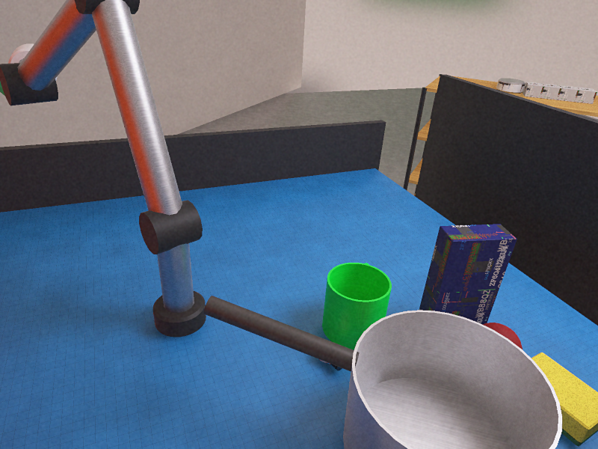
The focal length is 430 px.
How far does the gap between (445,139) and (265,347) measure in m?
0.850

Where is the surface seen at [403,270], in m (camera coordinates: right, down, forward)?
(0.192, 0.085, 0.789)

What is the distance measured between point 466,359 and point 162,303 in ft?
1.372

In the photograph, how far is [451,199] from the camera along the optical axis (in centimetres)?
120.8

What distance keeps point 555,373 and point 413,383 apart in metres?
0.179

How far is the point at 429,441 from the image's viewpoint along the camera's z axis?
490 millimetres

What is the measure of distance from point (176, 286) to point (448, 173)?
0.883 metres

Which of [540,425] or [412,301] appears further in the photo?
[412,301]

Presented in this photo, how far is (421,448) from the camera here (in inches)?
18.99

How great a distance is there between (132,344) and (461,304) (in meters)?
0.466

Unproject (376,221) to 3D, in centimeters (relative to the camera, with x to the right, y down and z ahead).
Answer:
(17.1, -0.7, 94.8)

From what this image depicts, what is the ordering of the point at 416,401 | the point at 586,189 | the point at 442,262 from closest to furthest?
the point at 416,401 → the point at 442,262 → the point at 586,189

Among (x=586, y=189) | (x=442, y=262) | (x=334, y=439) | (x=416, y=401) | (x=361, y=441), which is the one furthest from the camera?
(x=586, y=189)

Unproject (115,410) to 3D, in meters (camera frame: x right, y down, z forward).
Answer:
(-0.217, 0.220, 0.508)

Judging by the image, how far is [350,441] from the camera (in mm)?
451

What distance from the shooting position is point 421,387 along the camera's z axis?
0.556 metres

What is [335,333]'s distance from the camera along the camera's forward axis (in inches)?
24.08

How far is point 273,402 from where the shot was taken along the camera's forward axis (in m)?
0.529

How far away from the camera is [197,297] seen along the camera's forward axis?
2.096 feet

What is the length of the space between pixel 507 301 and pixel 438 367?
0.824ft

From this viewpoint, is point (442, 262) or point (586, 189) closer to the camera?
point (442, 262)

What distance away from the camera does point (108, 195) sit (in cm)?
96.4
